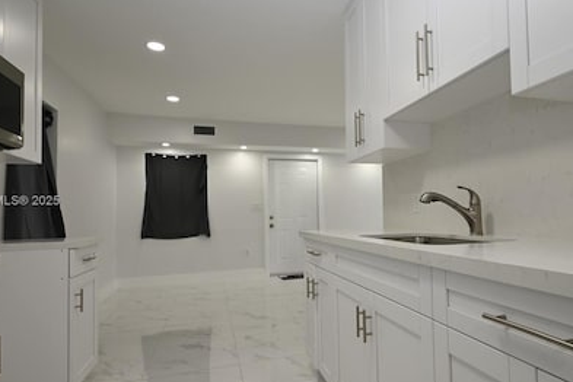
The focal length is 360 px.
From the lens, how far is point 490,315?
2.38 feet

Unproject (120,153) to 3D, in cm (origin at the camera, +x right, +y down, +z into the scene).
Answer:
(-234, -53, 570)

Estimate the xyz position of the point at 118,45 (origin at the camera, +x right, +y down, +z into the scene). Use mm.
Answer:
(-1282, -1142, 3135)

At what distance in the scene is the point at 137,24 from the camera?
9.06 feet

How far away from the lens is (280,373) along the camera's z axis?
7.64 ft

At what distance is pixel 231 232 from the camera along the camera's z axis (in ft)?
19.4

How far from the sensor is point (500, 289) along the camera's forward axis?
28.1 inches

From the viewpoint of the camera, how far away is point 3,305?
2001 millimetres

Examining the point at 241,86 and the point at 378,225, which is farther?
the point at 378,225

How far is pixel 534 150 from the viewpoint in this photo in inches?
51.1

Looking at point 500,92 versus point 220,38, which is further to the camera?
point 220,38

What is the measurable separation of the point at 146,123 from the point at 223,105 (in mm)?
1198

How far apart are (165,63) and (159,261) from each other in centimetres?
318

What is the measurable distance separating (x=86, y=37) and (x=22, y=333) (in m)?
2.12

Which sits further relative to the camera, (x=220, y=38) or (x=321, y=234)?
(x=220, y=38)

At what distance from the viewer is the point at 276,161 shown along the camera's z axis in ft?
20.2

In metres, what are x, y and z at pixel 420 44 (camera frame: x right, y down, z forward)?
(0.58, -0.63, 1.49)

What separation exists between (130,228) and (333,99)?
3.46m

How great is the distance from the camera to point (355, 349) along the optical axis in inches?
59.1

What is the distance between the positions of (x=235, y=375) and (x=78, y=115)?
10.2 ft

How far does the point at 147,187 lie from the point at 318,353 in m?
4.31

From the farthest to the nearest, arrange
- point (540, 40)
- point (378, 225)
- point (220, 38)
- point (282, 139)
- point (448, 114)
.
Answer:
point (378, 225), point (282, 139), point (220, 38), point (448, 114), point (540, 40)

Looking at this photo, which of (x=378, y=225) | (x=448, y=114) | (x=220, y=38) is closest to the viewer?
(x=448, y=114)
